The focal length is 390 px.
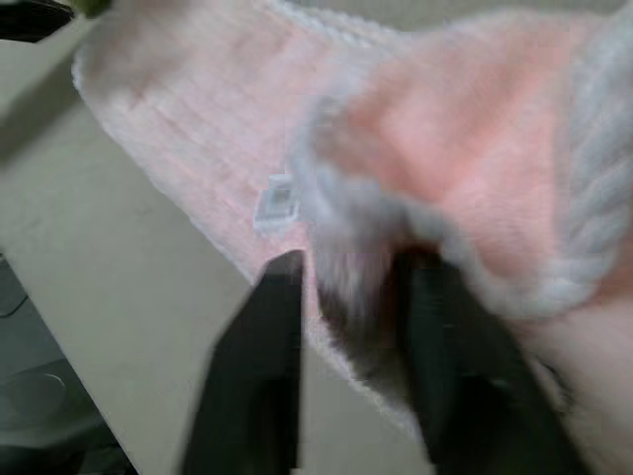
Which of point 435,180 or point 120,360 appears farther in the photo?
point 120,360

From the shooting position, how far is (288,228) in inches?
5.31

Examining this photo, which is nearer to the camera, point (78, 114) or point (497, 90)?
point (497, 90)

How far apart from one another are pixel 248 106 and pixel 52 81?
0.215 m

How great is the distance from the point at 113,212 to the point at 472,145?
17.9cm

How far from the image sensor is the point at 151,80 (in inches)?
8.46

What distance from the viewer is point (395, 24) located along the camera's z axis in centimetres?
19.0

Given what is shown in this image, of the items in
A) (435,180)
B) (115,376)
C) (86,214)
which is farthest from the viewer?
(86,214)

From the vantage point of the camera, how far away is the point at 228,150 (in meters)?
0.173

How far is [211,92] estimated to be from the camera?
7.66 inches

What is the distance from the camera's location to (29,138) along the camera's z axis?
274mm

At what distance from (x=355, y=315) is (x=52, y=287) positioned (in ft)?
0.604

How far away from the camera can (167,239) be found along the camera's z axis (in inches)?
7.09

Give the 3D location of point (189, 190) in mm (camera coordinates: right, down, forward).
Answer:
(-54, -20, 173)

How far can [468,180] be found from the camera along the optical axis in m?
0.095

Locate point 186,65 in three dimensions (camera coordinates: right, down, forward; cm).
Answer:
(-6.8, -9.3, 21.1)

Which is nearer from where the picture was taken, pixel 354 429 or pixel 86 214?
pixel 354 429

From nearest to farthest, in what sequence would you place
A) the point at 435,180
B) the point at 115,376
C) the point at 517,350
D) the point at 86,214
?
the point at 517,350 < the point at 435,180 < the point at 115,376 < the point at 86,214

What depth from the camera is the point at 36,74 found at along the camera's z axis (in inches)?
12.40

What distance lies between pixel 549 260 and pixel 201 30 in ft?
0.700

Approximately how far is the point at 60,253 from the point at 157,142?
0.081m

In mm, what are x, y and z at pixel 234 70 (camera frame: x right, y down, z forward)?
(-39, -83, 196)

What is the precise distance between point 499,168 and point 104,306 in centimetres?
17.0
